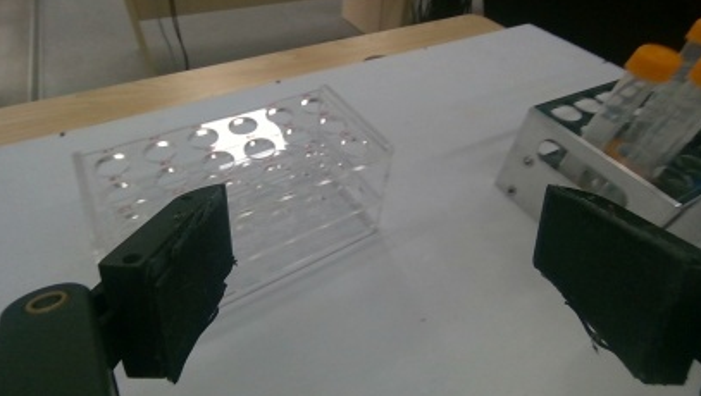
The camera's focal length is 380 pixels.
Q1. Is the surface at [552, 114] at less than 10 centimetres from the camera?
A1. No

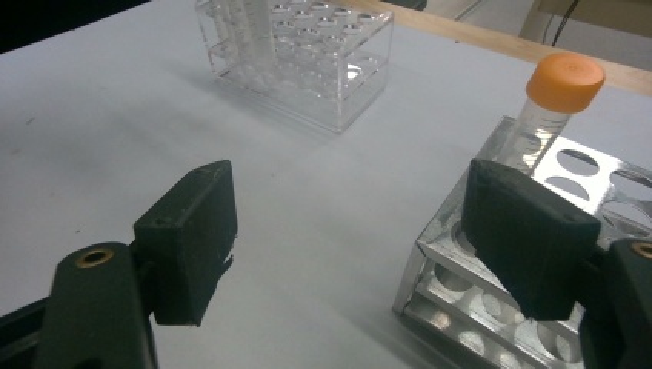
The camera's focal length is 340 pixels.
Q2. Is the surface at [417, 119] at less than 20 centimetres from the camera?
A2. No

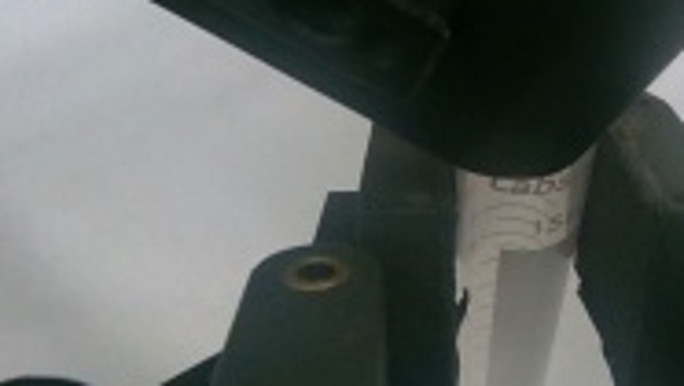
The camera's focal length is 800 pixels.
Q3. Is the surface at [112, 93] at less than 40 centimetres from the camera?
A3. Yes

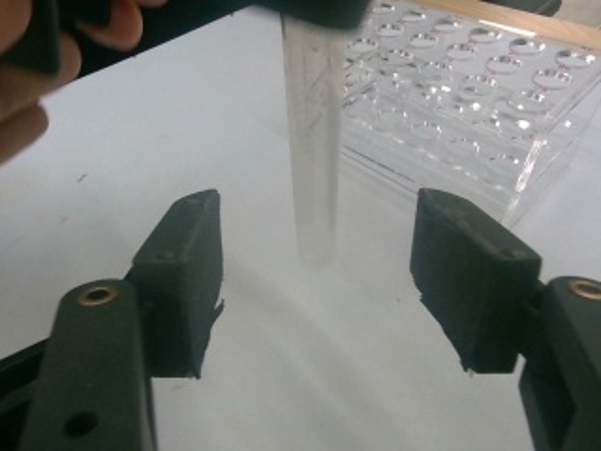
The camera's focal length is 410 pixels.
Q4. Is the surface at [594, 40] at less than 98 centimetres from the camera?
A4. Yes

